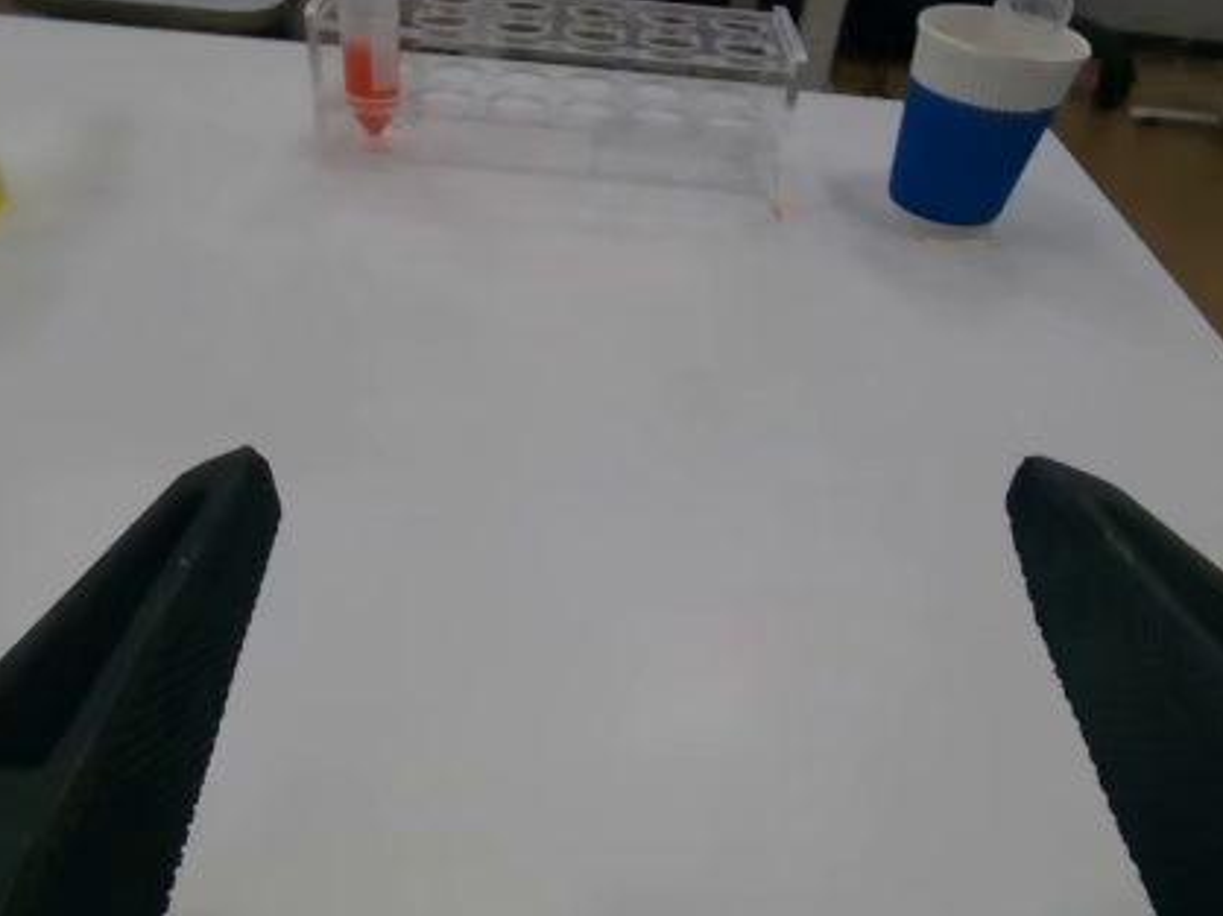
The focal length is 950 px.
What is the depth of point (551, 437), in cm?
34.7
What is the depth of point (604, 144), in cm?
49.9
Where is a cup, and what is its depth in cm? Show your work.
Pixel: (993, 77)
Opposite edges: (908, 99), (1040, 137)
Size in pixels = √((1040 - 908)² + (137 - 99)²) = 137 px
Real size ≈ 6.4 cm
Depth = focal length · real size / size in pixels = 950 · 6.4 / 137 = 44.4 cm
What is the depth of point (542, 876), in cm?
22.9
